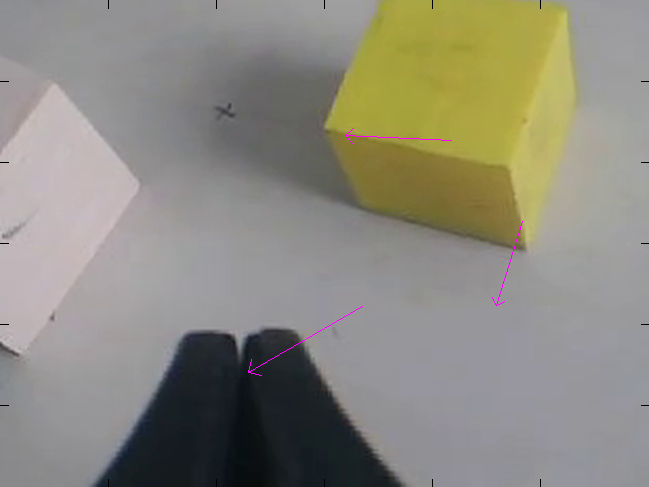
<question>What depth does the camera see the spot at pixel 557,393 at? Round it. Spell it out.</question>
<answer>Thirty-four centimetres</answer>
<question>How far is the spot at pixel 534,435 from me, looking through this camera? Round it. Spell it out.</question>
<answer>Thirty-three centimetres</answer>
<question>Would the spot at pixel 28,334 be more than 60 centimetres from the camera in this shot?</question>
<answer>No</answer>
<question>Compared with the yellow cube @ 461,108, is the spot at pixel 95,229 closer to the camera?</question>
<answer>No</answer>
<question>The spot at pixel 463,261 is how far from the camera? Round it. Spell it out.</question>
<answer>Thirty-six centimetres</answer>
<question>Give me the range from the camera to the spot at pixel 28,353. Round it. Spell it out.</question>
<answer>Thirty-nine centimetres</answer>
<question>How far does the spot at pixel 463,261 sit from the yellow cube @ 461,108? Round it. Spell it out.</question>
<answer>Seven centimetres</answer>
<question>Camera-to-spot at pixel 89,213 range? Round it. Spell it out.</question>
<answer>Thirty-nine centimetres</answer>
